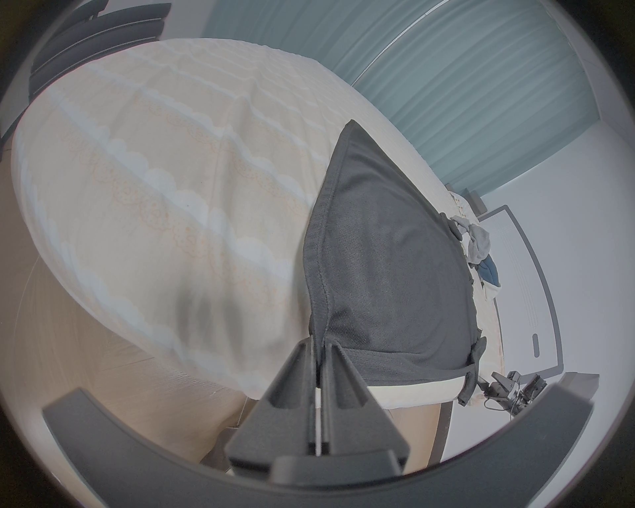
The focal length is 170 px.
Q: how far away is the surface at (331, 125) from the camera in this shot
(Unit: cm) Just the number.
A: 27.1
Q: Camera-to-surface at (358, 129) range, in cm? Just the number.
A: 30.2
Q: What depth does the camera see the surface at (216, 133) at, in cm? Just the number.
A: 12.1
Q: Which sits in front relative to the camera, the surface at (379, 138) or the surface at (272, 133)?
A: surface at (272, 133)
